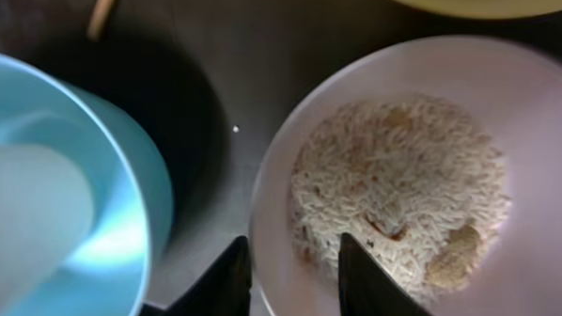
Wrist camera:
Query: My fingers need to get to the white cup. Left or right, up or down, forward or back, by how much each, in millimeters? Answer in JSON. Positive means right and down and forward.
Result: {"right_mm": -93, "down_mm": -7, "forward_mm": 23}
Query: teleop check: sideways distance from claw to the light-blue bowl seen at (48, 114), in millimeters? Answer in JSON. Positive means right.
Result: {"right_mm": -106}
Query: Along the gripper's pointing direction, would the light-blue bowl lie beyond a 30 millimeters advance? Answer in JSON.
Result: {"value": true}
